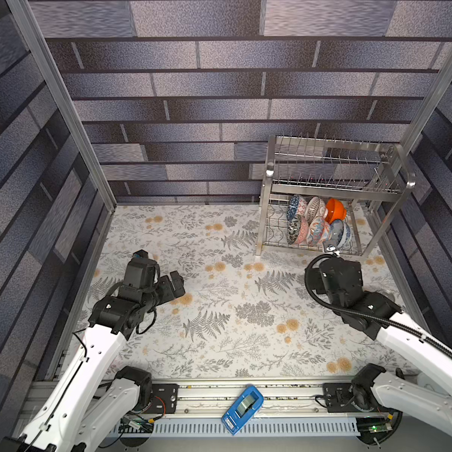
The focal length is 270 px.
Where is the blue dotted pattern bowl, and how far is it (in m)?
(294, 202), 1.161 m
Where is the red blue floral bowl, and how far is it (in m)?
(318, 233), 1.079 m
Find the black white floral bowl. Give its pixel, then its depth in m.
(293, 225), 1.094 m
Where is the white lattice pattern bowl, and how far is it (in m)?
(312, 207), 1.158 m
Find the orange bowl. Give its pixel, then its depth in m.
(335, 210), 1.062 m
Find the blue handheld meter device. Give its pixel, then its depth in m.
(248, 402), 0.702 m
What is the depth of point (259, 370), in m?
0.804
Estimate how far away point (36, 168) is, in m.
0.784
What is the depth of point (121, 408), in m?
0.583
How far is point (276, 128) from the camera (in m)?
1.005
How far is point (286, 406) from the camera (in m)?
0.747
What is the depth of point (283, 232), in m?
1.095
